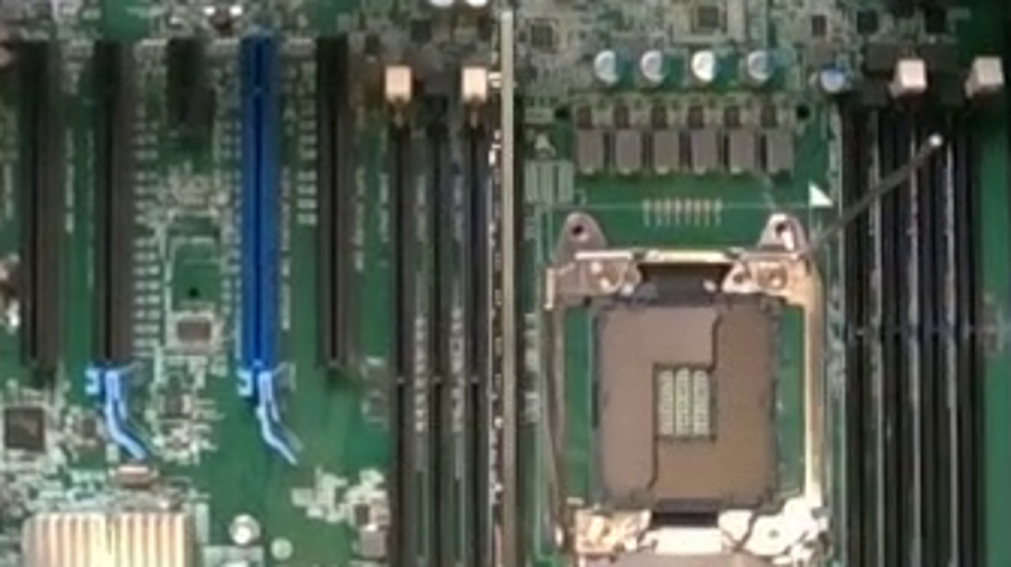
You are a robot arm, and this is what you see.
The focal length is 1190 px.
Distance of the processor chip @ (689, 447) from the lens? about 12.8 inches
Width across the processor chip @ (689, 447), please. about 1.9 inches
